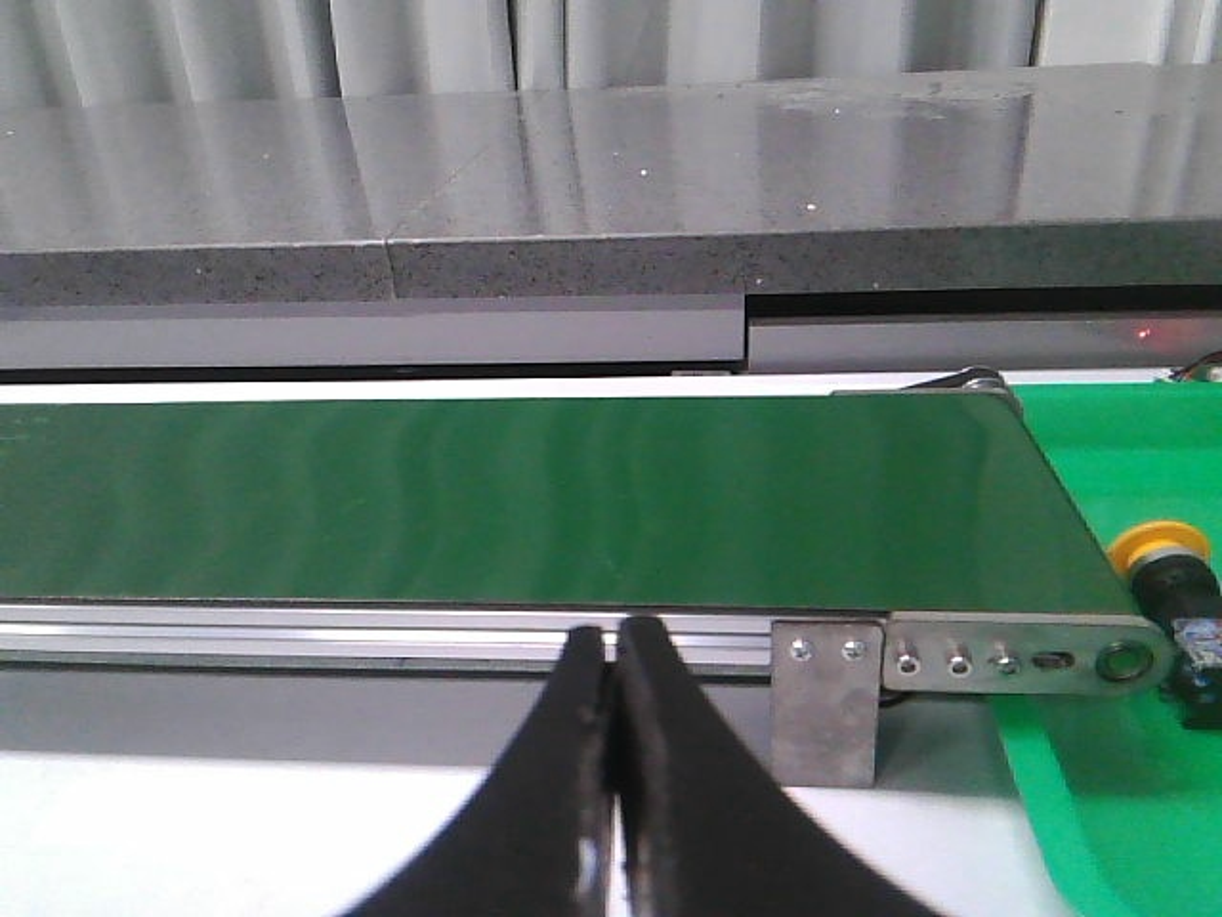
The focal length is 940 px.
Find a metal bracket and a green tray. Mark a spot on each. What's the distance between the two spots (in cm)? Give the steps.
Metal bracket: pixel (827, 698), depth ≈ 29.7 cm
Green tray: pixel (1125, 805), depth ≈ 29.9 cm
Difference in the image plane ≈ 10.0 cm
Depth difference = 29.9 − 29.7 = 0.2 cm
Distance = √(difference in the image plane² + depth difference²) = √(10.0² + 0.2²) = 10.0 cm
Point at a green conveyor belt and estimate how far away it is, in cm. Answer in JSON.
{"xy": [516, 497], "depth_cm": 35.6}
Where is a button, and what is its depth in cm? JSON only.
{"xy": [1169, 583], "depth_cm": 34.7}
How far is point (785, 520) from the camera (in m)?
0.332
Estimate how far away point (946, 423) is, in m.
0.387
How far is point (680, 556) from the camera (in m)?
0.316
